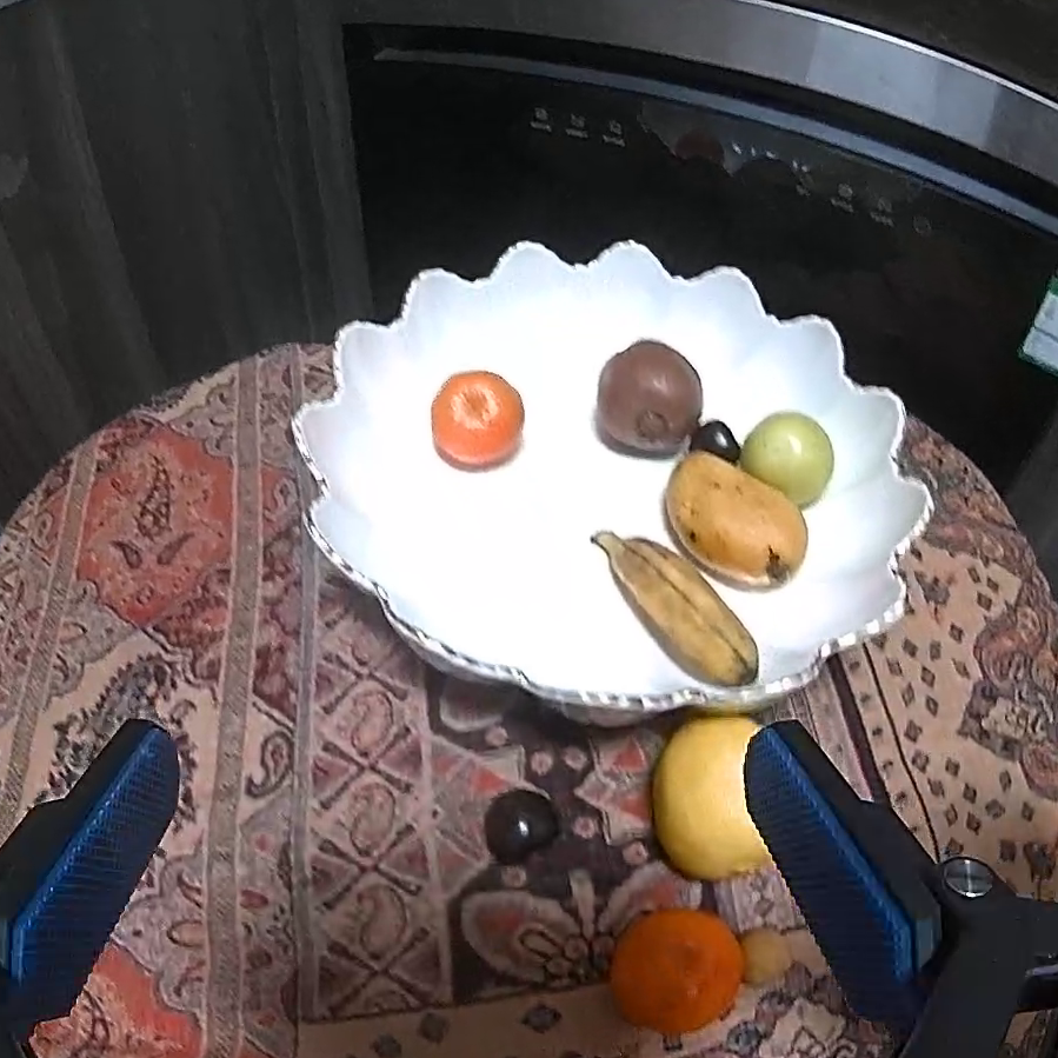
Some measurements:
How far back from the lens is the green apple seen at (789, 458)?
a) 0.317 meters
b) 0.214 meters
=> a)
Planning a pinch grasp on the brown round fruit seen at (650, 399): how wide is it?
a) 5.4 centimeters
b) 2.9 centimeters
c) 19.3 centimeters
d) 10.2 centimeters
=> a)
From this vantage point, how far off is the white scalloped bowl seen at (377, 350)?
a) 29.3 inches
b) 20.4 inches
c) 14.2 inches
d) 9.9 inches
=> c)
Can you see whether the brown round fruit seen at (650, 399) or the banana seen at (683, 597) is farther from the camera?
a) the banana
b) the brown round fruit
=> b)
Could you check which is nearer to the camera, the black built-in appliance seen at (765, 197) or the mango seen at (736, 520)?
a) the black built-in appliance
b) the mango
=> b)
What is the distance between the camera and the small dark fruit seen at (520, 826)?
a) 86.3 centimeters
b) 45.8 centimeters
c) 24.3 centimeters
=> c)
